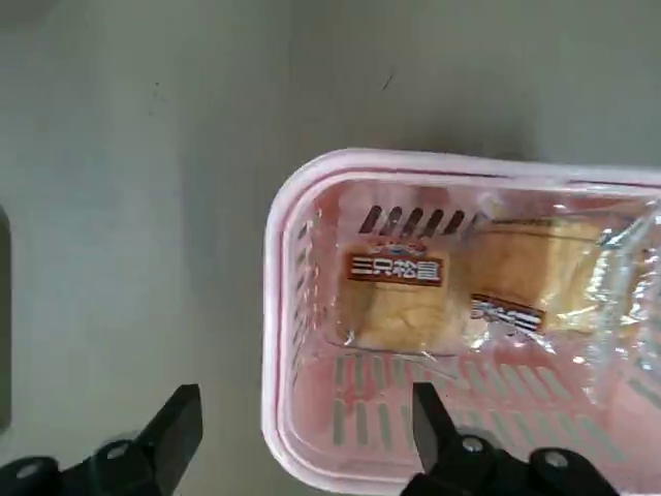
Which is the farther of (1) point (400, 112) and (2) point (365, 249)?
(1) point (400, 112)

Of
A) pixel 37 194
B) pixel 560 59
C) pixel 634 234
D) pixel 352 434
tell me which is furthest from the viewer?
pixel 37 194

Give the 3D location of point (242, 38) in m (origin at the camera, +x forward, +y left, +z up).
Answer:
(0.326, 0.073, 0.173)

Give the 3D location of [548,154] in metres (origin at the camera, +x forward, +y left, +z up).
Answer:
(0.338, -0.185, 0.081)

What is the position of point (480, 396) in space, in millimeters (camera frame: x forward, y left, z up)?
(336, -126, -124)

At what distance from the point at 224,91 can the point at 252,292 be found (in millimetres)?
179

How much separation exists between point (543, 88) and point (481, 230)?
0.463ft

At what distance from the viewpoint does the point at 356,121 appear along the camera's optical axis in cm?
33.8

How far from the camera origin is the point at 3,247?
372 mm

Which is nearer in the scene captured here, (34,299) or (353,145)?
(353,145)

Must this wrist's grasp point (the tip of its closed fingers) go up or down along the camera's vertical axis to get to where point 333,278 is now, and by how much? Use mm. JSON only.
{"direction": "up", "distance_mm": 34}

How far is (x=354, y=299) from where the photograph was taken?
27.7 centimetres

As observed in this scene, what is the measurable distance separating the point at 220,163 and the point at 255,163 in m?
0.031

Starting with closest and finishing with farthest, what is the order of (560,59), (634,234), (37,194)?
(634,234) < (560,59) < (37,194)

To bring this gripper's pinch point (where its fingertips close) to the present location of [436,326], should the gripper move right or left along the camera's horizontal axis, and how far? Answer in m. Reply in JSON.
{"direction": "right", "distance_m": 0.081}

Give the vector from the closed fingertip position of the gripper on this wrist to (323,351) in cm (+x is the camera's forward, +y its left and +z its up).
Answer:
(18.9, -0.2, -3.3)

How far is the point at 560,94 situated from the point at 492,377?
247mm

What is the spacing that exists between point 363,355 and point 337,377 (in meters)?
0.041

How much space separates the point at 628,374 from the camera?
0.264 meters

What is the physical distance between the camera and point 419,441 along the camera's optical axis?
0.421 ft

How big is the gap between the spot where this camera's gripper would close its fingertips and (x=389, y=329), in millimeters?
132

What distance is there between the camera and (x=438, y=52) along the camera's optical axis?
32.3 centimetres

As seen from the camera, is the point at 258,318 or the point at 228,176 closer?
the point at 228,176

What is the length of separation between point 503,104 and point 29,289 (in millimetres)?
464

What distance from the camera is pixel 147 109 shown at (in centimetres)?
34.1

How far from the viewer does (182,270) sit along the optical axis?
37.1 centimetres

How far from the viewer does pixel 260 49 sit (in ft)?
1.073
